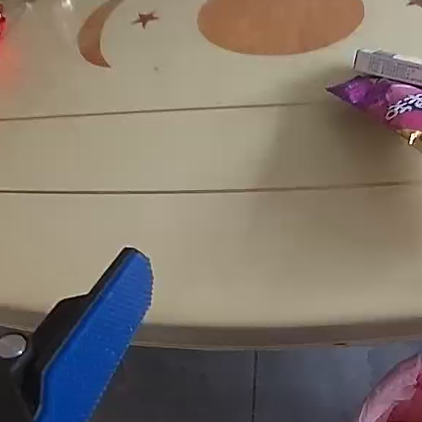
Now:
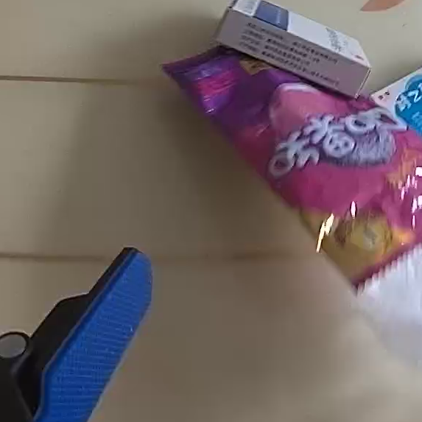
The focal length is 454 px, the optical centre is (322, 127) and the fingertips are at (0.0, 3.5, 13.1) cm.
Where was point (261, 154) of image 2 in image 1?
[381, 112]
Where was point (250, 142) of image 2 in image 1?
[375, 109]
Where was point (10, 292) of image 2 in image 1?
[242, 209]
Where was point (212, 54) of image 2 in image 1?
[354, 79]
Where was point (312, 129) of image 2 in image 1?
[408, 99]
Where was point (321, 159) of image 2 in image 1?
[413, 109]
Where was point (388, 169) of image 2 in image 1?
out of view
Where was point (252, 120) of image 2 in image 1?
[376, 100]
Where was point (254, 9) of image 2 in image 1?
[373, 50]
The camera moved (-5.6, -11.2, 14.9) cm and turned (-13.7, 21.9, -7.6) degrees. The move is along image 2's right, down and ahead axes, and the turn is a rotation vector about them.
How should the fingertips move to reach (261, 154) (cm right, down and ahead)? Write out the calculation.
In image 1: (381, 112)
Lens distortion: small
Corrected for the turn = (381, 112) rotated by (13.7, -21.9, 7.6) degrees = (212, -6)
Shift in y = -6 − 154 = -160 px
Pixels from centre = -6 − 127 = -133 px
Depth = (focal length × move down − pixels from centre × move ahead) ÷ shift = (454 × (-11.2) − (-133) × 14.9) ÷ (-160) = (-5084.8 − (-1981.7)) ÷ (-160) = -3103.1 ÷ (-160) = 19.4 cm
Right of the camera = (x − centre x) × depth ÷ focal length = (261 − 322) × 19.4 ÷ 454 = -2.6 cm
Down from the camera = (y − centre y) × depth ÷ focal length = (154 − 127) × 19.4 ÷ 454 = 1.2 cm
From the fingertips = (right, down, depth) − fingertips = (-2.6, 1.2, 19.4) − (0.0, 3.5, 13.1) = (-2.6, -2.3, 6.3) cm
Is that point where the fingertips would close? no
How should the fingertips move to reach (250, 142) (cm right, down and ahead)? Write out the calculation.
In image 1: (375, 109)
Lens distortion: small
Corrected for the turn = (375, 109) rotated by (13.7, -21.9, 7.6) degrees = (206, -11)
Shift in y = -11 − 142 = -153 px
Pixels from centre = -11 − 127 = -138 px
Depth = (focal length × move down − pixels from centre × move ahead) ÷ shift = (454 × (-11.2) − (-138) × 14.9) ÷ (-153) = (-5084.8 − (-2056.2)) ÷ (-153) = -3028.6 ÷ (-153) = 19.8 cm
Right of the camera = (x − centre x) × depth ÷ focal length = (250 − 322) × 19.8 ÷ 454 = -3.1 cm
Down from the camera = (y − centre y) × depth ÷ focal length = (142 − 127) × 19.8 ÷ 454 = 0.7 cm
From the fingertips = (right, down, depth) − fingertips = (-3.1, 0.7, 19.8) − (0.0, 3.5, 13.1) = (-3.1, -2.8, 6.7) cm
Is that point where the fingertips would close? no
